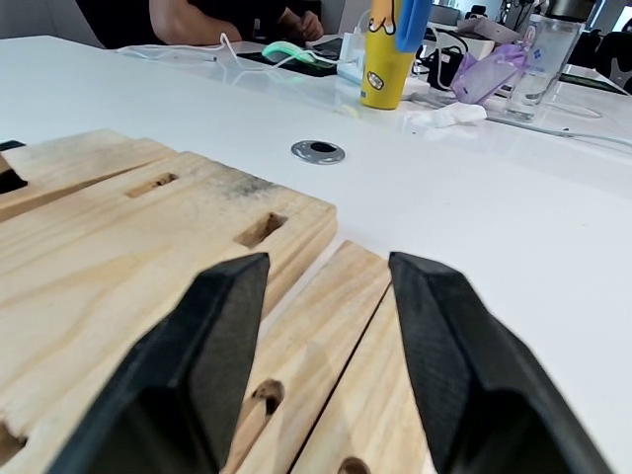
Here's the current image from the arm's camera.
> From this vantage point, how far off is the spot at pixel (303, 420)?
a: 5.5 cm
b: 10.4 cm
b
> What distance separates the spot at pixel (210, 164) from the camera?
a: 22.6 cm
b: 36.1 cm
c: 14.1 cm
a
> What's the range from the camera to the spot at pixel (59, 424)?
a: 2.0 cm
b: 8.9 cm
c: 4.2 cm
b
> How distant is the spot at pixel (59, 424) from the spot at pixel (210, 164)?
a: 18.0 cm
b: 32.2 cm
a
